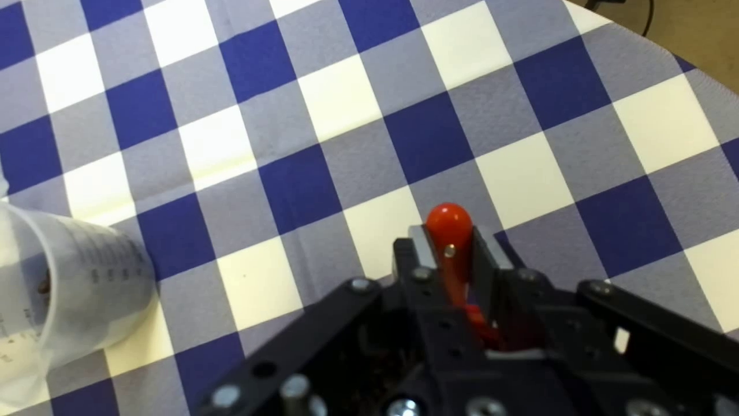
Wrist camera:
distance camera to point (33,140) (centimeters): 28.1
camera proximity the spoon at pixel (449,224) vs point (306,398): point (306,398)
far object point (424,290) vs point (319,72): point (319,72)
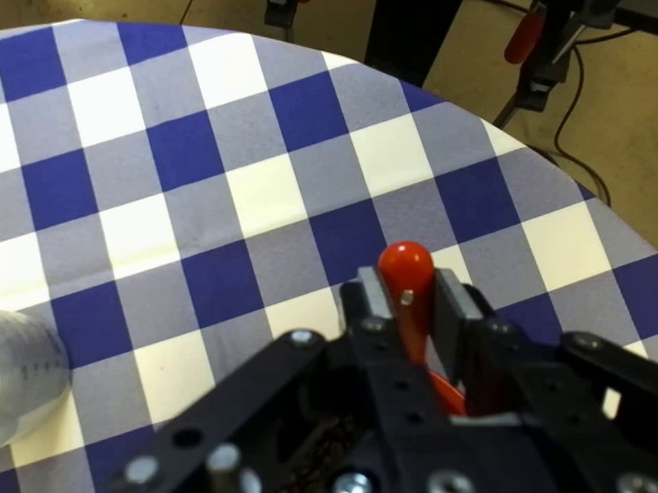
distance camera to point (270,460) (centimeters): 10.3
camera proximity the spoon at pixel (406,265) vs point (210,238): spoon at pixel (406,265)
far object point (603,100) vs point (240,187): point (603,100)
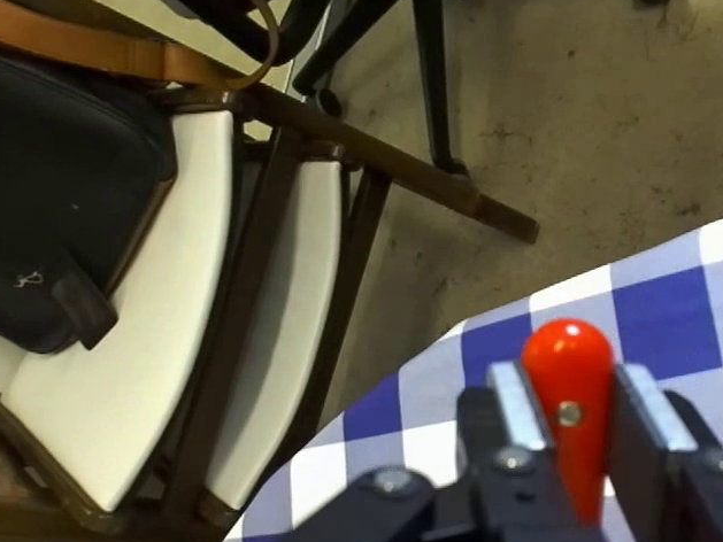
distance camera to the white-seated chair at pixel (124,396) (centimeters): 94.9
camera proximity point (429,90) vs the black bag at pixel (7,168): black bag at pixel (7,168)
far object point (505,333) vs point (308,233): point (308,233)
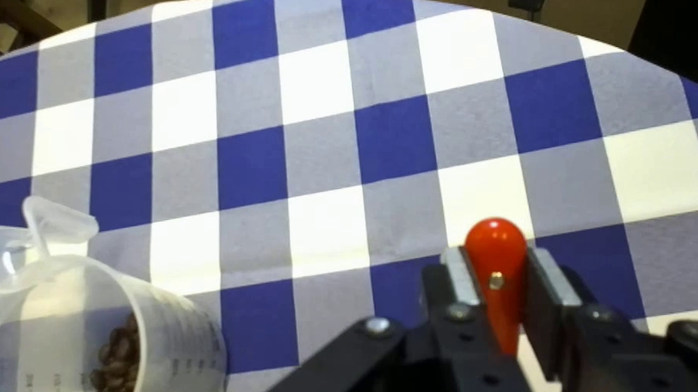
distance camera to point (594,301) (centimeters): 13.3
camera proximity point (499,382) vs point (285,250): point (499,382)
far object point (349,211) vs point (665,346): point (349,211)
